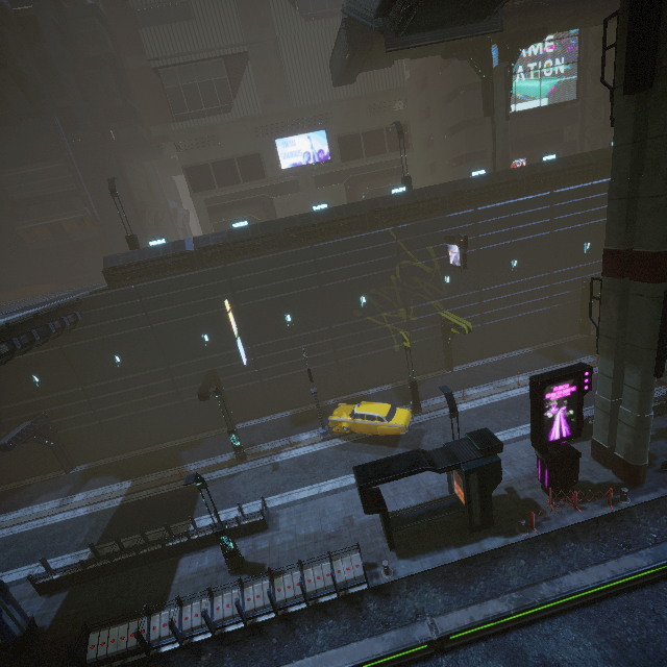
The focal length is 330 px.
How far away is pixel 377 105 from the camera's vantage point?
121 ft

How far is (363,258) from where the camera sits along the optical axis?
23656 millimetres

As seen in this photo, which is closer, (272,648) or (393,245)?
(272,648)

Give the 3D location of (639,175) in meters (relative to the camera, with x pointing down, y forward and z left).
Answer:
(-5.50, 11.61, -10.65)

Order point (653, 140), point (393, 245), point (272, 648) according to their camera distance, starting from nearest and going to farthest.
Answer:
1. point (653, 140)
2. point (272, 648)
3. point (393, 245)

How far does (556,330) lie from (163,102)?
4345 centimetres

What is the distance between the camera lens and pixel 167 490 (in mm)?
20516

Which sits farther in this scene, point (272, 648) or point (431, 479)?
point (431, 479)

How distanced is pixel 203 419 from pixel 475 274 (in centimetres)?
2369

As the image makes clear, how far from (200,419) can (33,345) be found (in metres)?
11.5

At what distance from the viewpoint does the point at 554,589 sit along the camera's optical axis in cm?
1191

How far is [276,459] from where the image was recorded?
834 inches

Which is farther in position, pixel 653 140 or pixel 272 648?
pixel 272 648

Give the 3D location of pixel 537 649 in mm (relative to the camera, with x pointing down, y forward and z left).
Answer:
(10477, 11047, -6749)

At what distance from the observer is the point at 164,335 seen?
920 inches

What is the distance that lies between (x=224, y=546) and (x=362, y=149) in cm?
3655

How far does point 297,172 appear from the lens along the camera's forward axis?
35.0 metres

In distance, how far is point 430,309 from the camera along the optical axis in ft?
84.0

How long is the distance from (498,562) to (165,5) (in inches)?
1849

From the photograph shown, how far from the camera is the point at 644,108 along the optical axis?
10914 mm

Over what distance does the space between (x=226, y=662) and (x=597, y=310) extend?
3375cm

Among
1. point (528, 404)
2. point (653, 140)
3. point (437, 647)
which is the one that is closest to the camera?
point (653, 140)

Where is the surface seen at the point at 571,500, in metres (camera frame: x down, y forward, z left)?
(7.14, 14.23, -10.16)
